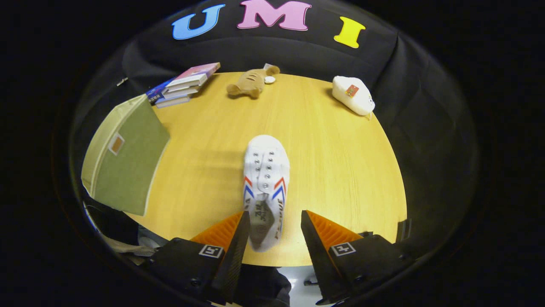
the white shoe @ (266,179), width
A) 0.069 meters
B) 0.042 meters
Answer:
A)
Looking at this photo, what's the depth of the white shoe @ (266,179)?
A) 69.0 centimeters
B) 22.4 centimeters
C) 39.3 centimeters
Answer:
B)
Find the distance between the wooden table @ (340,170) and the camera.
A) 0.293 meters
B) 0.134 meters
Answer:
A)
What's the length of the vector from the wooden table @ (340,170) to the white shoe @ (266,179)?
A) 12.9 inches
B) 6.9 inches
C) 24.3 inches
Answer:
B)
